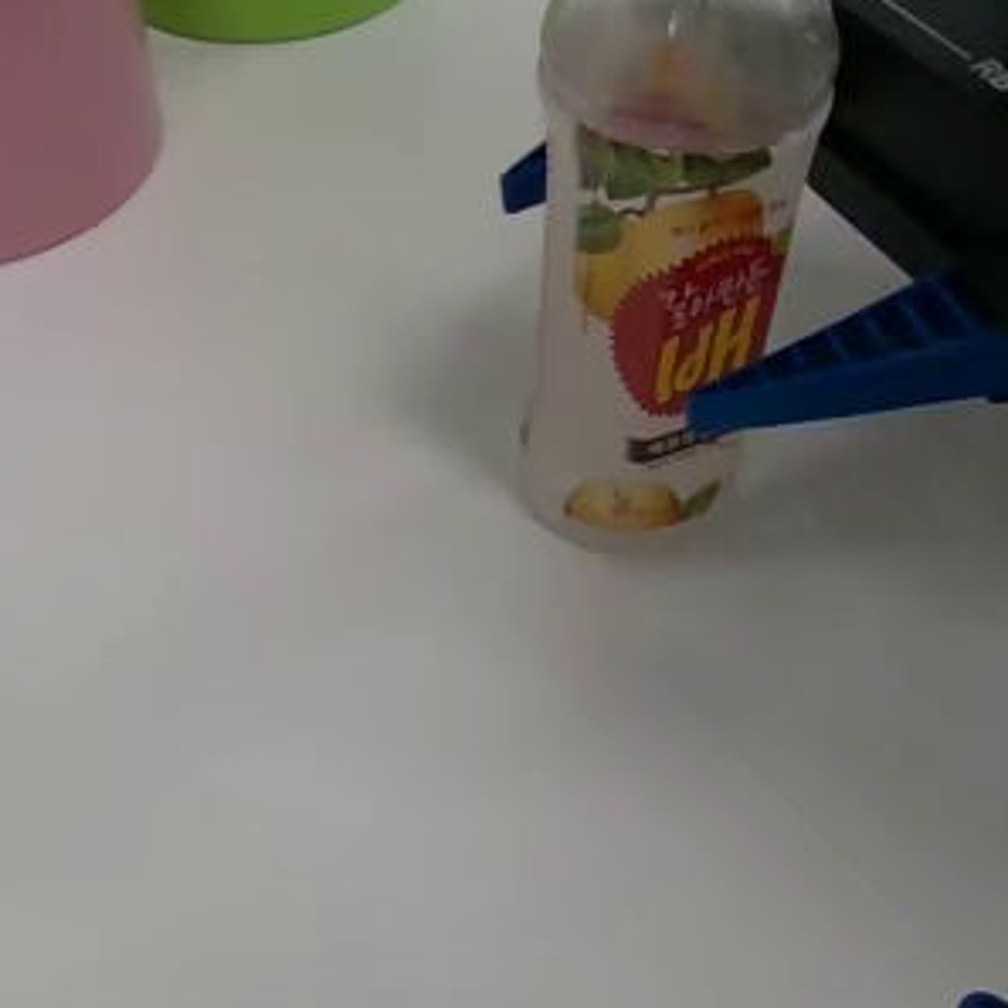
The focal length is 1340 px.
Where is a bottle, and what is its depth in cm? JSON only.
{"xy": [670, 222], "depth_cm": 30.1}
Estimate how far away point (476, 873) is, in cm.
33.9
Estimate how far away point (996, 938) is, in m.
0.32
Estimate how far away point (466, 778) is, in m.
0.36
